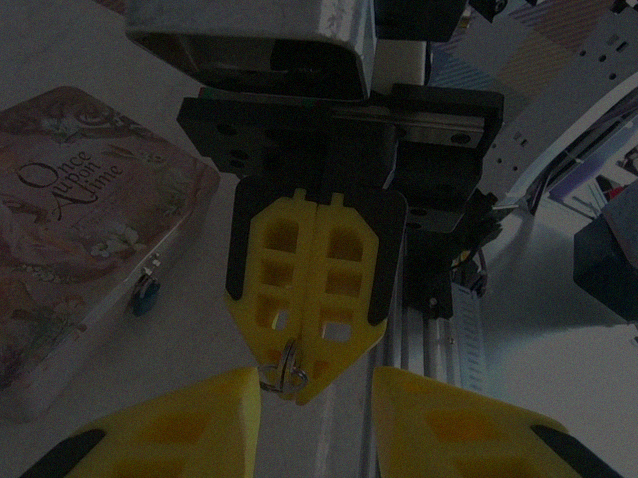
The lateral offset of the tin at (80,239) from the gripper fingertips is 17.2 centimetres left.
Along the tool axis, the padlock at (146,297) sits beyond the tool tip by 20.6 centimetres.
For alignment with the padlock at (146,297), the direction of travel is left.
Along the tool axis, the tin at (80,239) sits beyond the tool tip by 19.0 centimetres.
